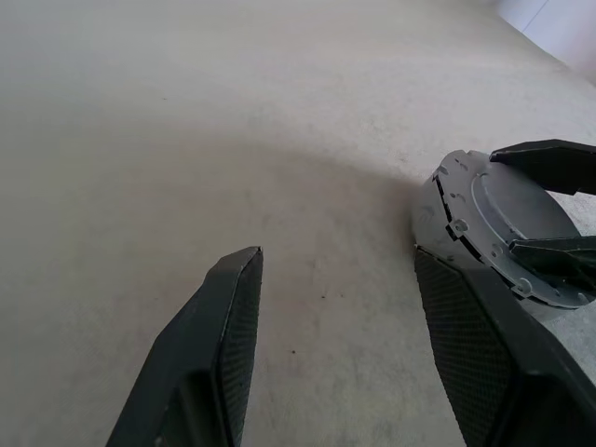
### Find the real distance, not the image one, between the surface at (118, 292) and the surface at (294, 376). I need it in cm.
Around 6.8 cm.

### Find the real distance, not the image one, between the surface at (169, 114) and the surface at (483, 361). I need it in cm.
Around 18.8 cm.

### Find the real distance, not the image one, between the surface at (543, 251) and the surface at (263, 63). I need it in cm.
Around 21.0 cm.

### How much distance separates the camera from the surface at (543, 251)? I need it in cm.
Around 13.9 cm.

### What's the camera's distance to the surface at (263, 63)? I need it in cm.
Around 25.9 cm.

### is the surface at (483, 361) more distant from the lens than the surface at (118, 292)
No.

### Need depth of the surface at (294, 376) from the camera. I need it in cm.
Around 12.5 cm.

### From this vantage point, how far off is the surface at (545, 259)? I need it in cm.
Around 14.0 cm.

